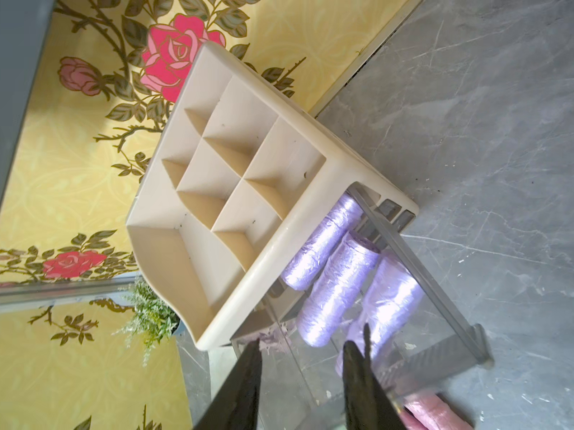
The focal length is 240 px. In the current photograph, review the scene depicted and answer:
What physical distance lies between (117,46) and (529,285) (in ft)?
1.87

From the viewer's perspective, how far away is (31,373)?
0.55 m

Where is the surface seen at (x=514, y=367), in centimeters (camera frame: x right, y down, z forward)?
(26.4, 16.5, 26.9)

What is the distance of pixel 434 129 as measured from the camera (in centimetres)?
35.0

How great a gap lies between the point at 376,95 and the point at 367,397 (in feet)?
1.45

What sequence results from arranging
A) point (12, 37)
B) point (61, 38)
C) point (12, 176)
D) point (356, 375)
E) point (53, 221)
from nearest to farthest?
point (356, 375)
point (12, 37)
point (61, 38)
point (12, 176)
point (53, 221)

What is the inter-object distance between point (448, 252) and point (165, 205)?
0.36 metres

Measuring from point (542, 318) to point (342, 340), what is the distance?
24.0 centimetres

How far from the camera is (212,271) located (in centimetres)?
25.2

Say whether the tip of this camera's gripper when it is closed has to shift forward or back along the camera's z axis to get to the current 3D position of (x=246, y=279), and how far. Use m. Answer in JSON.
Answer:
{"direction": "forward", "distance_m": 0.096}

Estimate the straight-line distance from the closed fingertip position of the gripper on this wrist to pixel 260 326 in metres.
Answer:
0.19

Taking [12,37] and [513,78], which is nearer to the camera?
[12,37]

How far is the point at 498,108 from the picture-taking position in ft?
1.00

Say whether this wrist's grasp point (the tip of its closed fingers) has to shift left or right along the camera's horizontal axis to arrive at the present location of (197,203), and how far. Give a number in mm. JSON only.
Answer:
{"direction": "left", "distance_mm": 83}

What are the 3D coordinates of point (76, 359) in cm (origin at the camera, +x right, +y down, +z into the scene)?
(-51.1, 32.7, 60.4)

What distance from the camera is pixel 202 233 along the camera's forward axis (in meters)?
0.27

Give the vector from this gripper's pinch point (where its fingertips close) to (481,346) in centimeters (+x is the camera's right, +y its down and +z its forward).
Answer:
(10.6, 1.8, 3.8)

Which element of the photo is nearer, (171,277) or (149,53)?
(171,277)

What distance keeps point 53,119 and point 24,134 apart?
0.04 meters

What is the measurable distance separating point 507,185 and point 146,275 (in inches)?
16.70

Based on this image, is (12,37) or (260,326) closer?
(12,37)

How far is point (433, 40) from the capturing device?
36.5 cm

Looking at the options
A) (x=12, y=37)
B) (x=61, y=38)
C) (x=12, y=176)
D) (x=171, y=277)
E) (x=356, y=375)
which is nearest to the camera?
(x=356, y=375)

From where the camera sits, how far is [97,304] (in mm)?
690

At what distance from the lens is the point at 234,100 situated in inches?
7.43

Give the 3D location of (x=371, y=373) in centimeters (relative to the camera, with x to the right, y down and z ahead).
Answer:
(2.7, 4.6, 7.4)

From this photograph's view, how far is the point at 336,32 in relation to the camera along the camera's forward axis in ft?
1.35
